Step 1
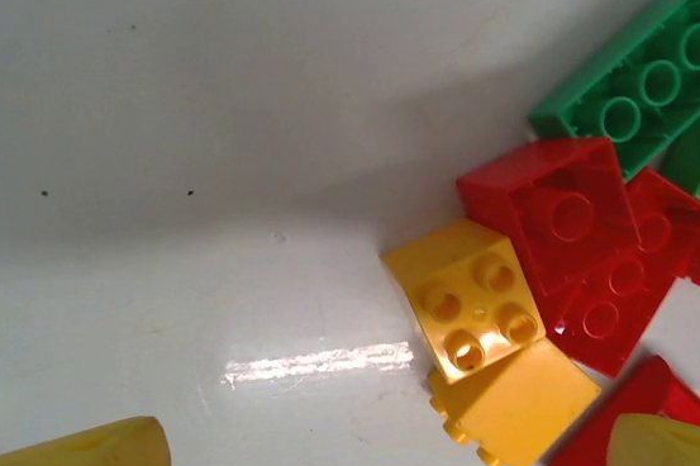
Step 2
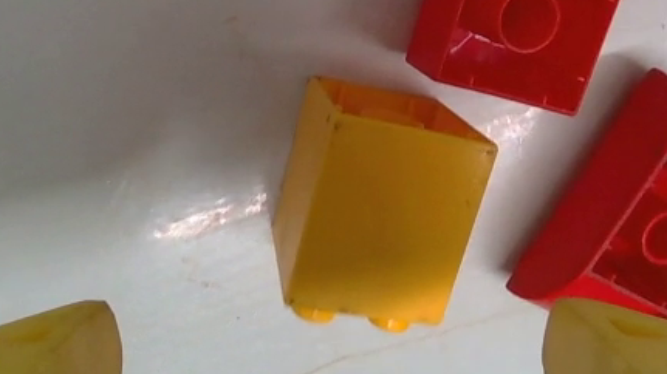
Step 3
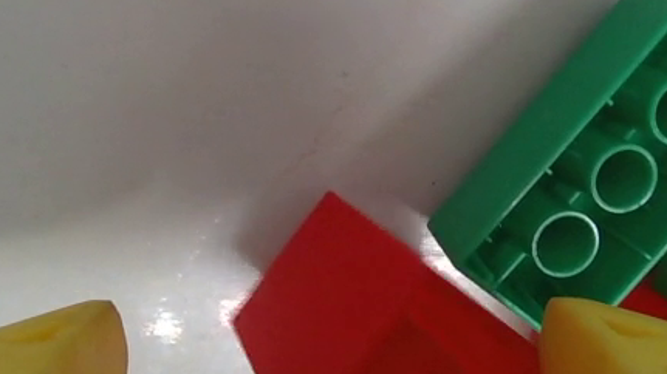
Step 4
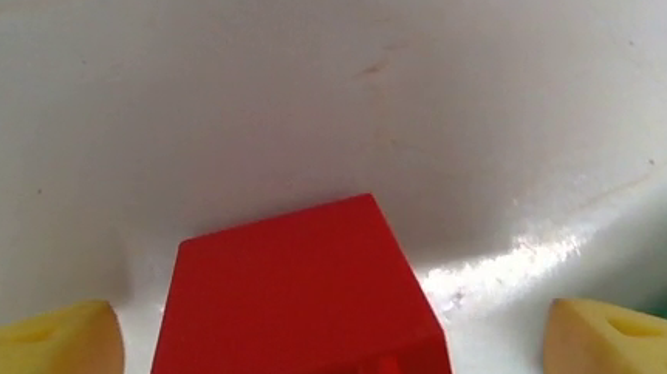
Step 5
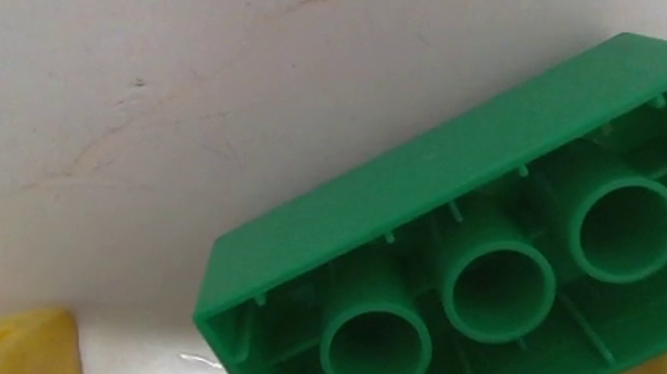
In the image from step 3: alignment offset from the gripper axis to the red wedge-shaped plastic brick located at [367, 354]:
Right by 0.006 metres, down by 0.005 metres.
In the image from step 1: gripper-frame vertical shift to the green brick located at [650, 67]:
Up by 0.059 metres.
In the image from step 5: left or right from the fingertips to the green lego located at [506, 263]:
Right.
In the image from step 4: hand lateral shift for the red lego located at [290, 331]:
Left by 0.005 metres.
